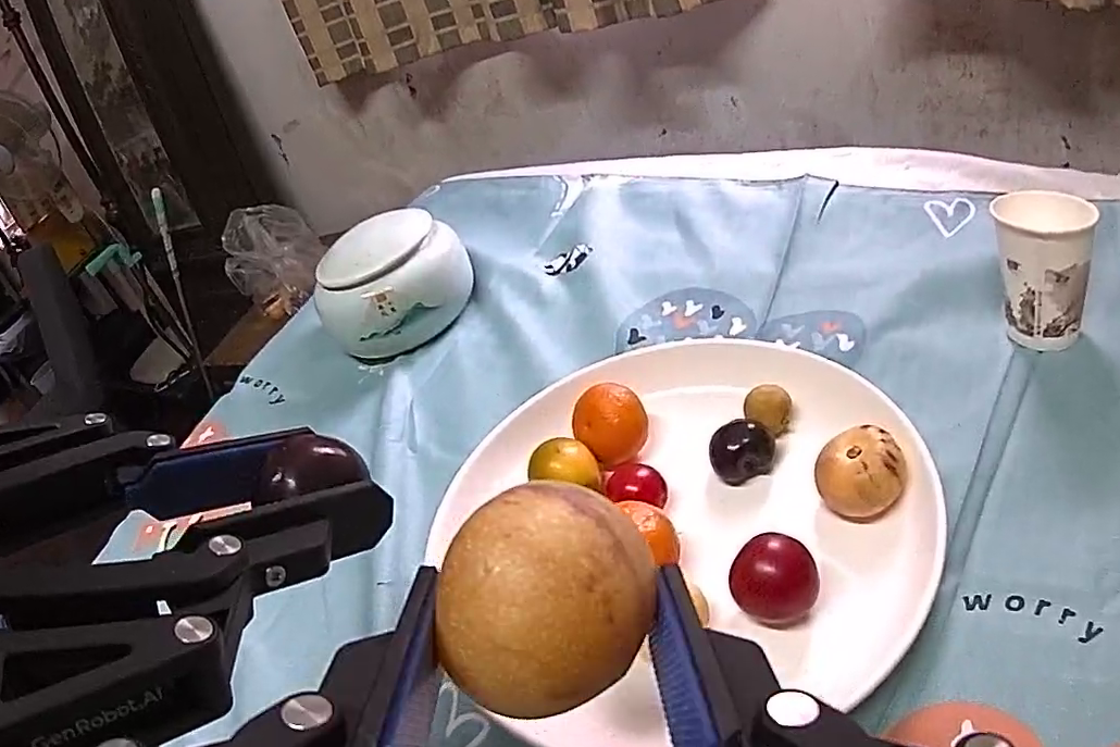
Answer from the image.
<question>Would pulling the white oval plate at (878, 571) to the right bring it closer to the centre of the photo?</question>
<answer>no</answer>
<question>If only a small patch of counter is free, is the pale ceramic bowl at (395, 282) the worse one to put there rather than the tan pear-melon at (546, 600)?</question>
<answer>yes</answer>
<question>Suppose a camera move to centre the paper cup at (1041, 227) is too large. Which side of centre will the paper cup at (1041, 227) end up on, right or left?</question>
<answer>left</answer>
<question>Is pulling the tan pear-melon at (546, 600) to the right in the photo a way to move it away from the paper cup at (1041, 227)?</question>
<answer>no</answer>
